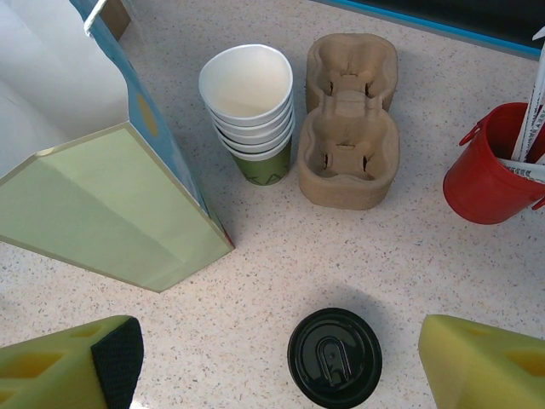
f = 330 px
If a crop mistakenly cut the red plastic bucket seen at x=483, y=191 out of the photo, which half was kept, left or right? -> left
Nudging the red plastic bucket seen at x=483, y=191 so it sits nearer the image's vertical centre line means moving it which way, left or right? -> left
